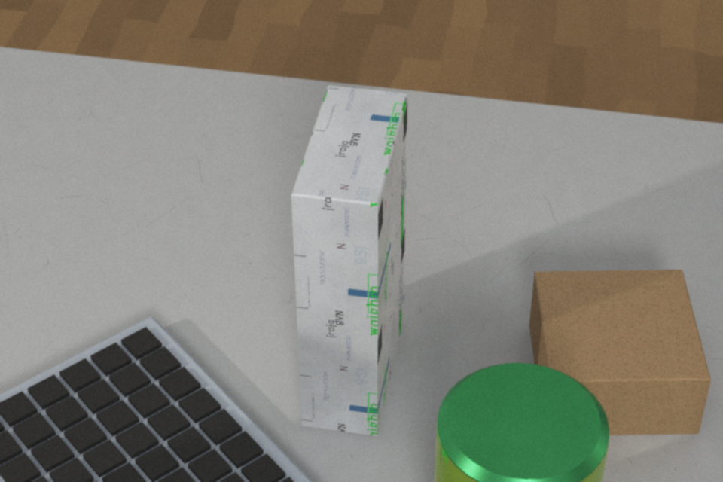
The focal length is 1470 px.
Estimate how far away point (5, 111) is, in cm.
97.8
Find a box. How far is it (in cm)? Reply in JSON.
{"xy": [350, 257], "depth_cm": 68.4}
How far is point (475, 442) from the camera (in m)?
0.621
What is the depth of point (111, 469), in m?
0.732
